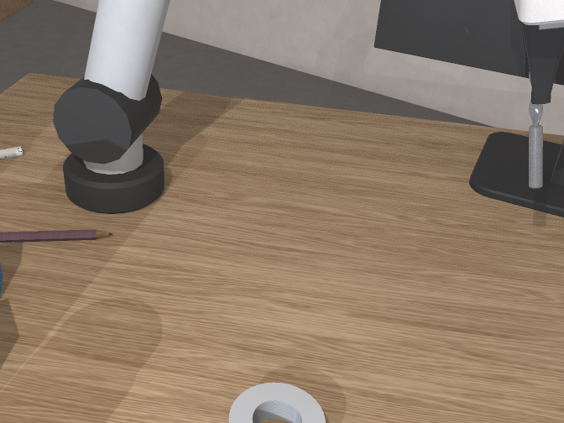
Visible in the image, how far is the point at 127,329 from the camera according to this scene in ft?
1.627

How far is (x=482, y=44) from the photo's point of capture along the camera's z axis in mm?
716

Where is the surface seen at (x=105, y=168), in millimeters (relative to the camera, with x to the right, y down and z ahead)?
(-172, -42, 621)

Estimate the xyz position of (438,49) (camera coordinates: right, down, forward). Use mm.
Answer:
(177, -183, 738)

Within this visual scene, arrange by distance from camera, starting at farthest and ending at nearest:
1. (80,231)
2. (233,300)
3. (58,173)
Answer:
(58,173), (80,231), (233,300)

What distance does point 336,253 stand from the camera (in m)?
0.601

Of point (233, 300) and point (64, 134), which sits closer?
point (233, 300)

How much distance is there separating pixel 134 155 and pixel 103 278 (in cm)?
14.0

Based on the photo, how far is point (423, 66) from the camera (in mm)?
2742

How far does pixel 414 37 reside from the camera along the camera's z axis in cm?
74.2

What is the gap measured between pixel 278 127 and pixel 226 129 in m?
0.068

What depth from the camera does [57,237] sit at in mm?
580

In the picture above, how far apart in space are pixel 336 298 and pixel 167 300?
14.2 centimetres

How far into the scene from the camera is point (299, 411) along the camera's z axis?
418 mm

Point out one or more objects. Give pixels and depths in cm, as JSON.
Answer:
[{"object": "pencil", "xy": [49, 236], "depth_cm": 57.9}, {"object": "battery", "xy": [0, 154], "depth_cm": 69.7}]

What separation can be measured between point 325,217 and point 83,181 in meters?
0.240

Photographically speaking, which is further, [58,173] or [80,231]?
[58,173]

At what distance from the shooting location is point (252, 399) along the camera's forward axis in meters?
0.424
